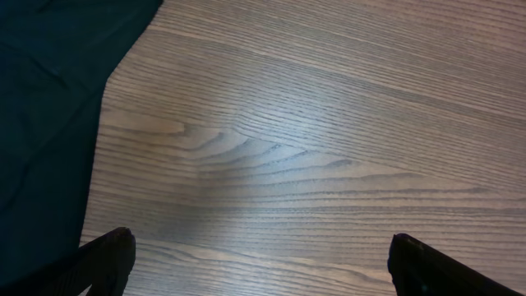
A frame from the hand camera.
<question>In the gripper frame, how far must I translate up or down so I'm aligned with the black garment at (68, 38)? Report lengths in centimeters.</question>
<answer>5.6 up</answer>
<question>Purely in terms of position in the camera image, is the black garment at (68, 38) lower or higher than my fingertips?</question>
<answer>Higher.</answer>
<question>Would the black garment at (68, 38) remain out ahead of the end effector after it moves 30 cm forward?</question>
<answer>Nope.</answer>
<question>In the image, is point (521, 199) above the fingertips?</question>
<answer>Yep.</answer>
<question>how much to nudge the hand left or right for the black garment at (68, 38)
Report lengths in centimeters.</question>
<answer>18.2 left</answer>
